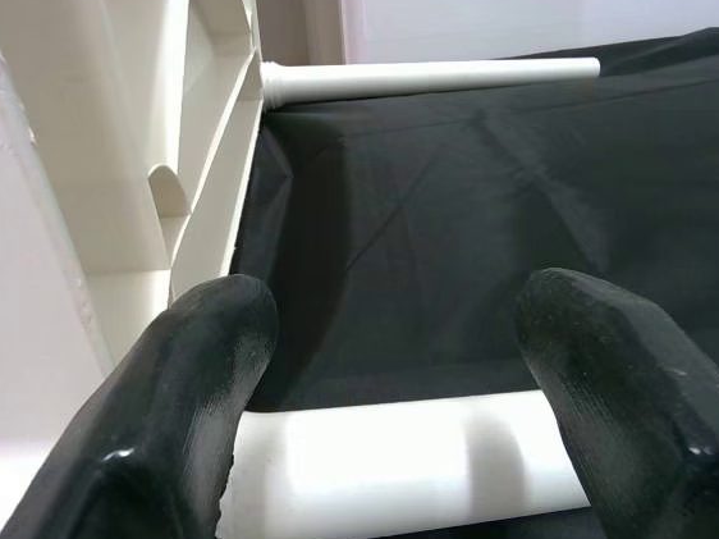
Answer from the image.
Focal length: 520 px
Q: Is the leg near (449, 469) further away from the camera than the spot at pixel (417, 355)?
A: No
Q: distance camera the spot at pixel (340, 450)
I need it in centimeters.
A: It's about 13.8 centimeters away.
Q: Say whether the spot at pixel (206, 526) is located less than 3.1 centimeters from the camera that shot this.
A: No
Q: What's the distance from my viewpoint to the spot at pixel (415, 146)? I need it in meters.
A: About 0.428 meters.
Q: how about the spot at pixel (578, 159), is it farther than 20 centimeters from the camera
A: Yes
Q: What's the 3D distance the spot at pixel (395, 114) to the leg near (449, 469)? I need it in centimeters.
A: Somewhere around 43.2 centimeters.
